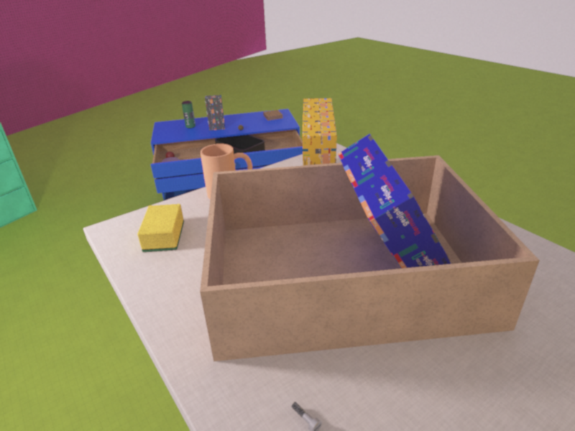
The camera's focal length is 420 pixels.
So which is further, the bolt @ (x=307, y=417) or the sponge @ (x=161, y=228)? Answer: sponge
How far is the box @ (x=391, y=206) from where the picture was taken in mm? Leave out the unit. Answer: 512
What distance is the surface at (x=323, y=202) from the camera at in mm? Leave out the unit. Answer: 772
